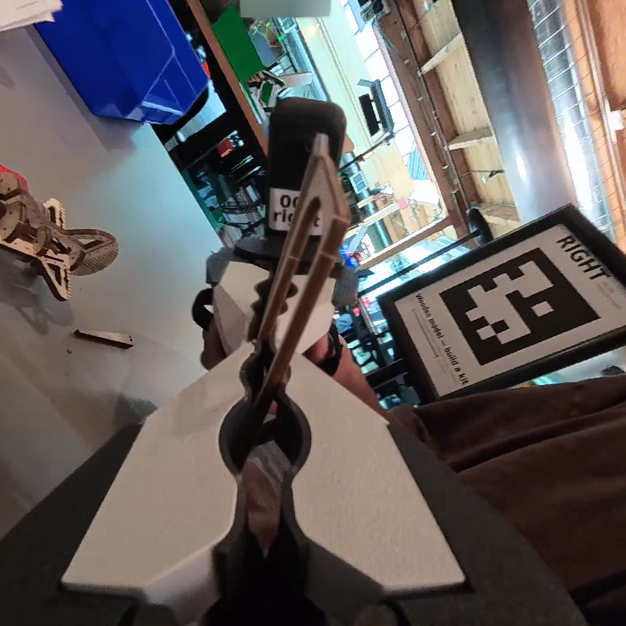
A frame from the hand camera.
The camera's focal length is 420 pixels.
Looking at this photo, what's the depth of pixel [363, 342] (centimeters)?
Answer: 354.5 centimeters
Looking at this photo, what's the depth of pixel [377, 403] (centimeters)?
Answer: 44.3 centimeters
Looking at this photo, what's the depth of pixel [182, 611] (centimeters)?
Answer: 5.9 centimeters
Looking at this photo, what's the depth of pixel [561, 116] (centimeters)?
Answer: 367.7 centimeters
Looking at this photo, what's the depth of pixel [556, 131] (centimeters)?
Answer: 397.5 centimeters
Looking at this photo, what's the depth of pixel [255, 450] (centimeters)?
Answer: 36.8 centimeters
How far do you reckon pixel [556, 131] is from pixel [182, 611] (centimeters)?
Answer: 460.5 centimeters
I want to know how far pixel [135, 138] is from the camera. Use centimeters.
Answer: 53.7 centimeters
